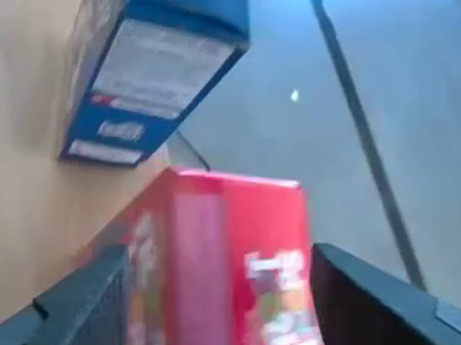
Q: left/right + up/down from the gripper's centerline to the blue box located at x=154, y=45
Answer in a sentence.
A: It needs 2.0 centimeters to the left and 4.5 centimeters up.
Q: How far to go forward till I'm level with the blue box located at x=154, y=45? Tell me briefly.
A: Close to 5.9 centimeters.
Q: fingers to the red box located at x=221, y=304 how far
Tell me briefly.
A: Approximately 2.3 centimeters.
